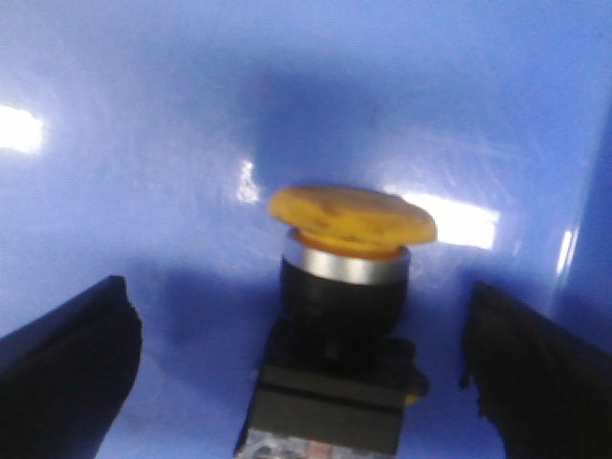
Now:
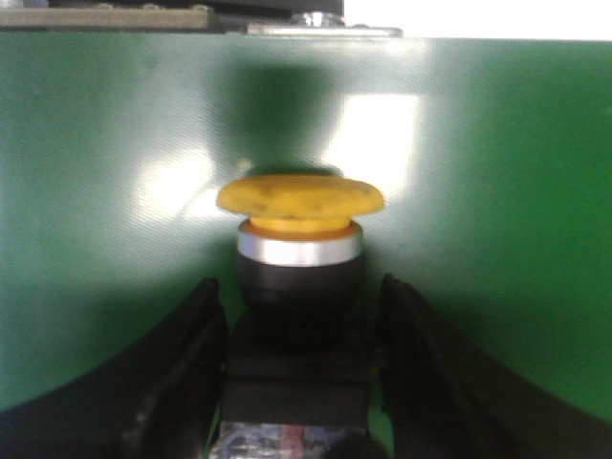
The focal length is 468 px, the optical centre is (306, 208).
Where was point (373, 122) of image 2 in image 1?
out of view
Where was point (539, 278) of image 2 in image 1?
out of view
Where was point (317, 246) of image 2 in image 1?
moved
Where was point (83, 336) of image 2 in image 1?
out of view
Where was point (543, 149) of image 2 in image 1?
out of view
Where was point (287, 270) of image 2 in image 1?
moved
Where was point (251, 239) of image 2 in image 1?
moved
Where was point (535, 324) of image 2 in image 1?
out of view
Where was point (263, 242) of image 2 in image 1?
moved
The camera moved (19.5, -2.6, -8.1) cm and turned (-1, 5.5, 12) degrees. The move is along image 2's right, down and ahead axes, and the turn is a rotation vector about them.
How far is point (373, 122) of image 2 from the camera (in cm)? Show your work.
In image 1: out of view, so can't triangulate
Depth ≈ 14.4 cm
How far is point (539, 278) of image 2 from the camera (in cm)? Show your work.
In image 1: out of view, so can't triangulate
Depth ≈ 15.1 cm
